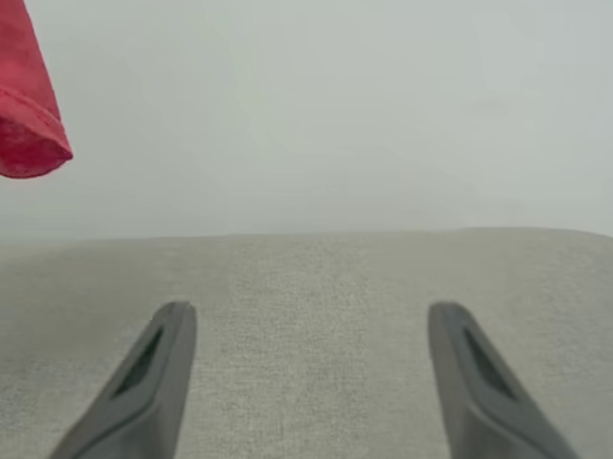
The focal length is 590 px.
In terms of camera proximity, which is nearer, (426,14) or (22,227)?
(426,14)

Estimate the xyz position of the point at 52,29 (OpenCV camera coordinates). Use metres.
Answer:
(-0.240, -0.189, 0.570)

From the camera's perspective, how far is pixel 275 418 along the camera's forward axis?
0.303m

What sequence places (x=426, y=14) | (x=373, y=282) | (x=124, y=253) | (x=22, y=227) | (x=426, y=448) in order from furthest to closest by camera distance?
(x=22, y=227)
(x=426, y=14)
(x=124, y=253)
(x=373, y=282)
(x=426, y=448)

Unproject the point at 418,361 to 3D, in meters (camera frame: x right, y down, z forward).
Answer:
(0.067, 0.079, 0.348)

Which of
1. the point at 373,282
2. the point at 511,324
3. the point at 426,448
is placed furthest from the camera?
the point at 373,282

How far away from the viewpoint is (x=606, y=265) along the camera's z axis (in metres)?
0.463

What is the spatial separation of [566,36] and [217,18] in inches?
13.56

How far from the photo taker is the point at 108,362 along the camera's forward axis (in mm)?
340

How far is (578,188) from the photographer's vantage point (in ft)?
2.220

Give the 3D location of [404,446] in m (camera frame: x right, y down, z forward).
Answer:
(0.050, 0.110, 0.290)

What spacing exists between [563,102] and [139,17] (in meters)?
0.437

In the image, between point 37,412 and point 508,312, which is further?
point 508,312

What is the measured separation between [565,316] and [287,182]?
1.130ft

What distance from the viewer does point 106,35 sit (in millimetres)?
576

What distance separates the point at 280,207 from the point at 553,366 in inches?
14.94

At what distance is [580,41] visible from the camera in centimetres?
60.4

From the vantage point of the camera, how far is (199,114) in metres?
0.614

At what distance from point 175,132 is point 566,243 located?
0.394 m

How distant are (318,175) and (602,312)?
13.23 inches

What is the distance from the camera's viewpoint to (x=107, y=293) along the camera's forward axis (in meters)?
0.409

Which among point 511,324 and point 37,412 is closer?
point 37,412

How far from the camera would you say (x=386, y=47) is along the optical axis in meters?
0.596
